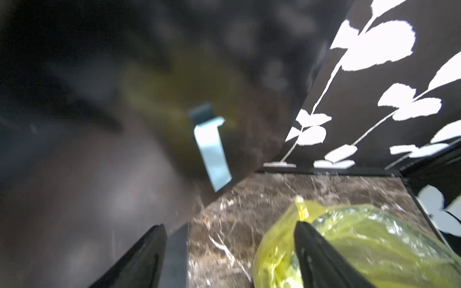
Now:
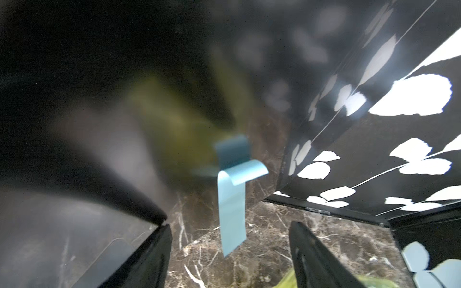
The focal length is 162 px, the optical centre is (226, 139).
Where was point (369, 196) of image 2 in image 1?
[372, 150]
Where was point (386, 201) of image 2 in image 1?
[391, 152]
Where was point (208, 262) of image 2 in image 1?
[228, 231]
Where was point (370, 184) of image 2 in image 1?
[369, 138]
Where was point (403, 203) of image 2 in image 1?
[408, 150]
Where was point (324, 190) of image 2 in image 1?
[327, 152]
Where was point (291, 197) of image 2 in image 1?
[298, 165]
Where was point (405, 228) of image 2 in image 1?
[417, 174]
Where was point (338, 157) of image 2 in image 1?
[329, 117]
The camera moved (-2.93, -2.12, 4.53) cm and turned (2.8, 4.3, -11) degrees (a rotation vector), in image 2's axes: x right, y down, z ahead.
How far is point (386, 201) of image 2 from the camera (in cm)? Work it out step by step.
Same point in image 1: (391, 152)
Lens distortion: small
With the camera's turn undone = (391, 152) rotated by (-2.8, -4.3, 11) degrees = (364, 187)
Disparity in x = 364 - 386 = -22 px
Pixels from centre = 364 - 226 = 138 px
Depth = (focal length · move right - pixels from centre · move ahead) / disparity = (162 · (-2.93) - 138 · 4.53) / (-22) = (-474.66 - 625.14) / (-22) = -1099.8 / (-22) = 50.0 cm
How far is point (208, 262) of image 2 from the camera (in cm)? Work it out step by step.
Same point in image 1: (228, 231)
Lens distortion: small, but non-square pixels can throw off triangulation
Estimated depth ≈ 36.8 cm
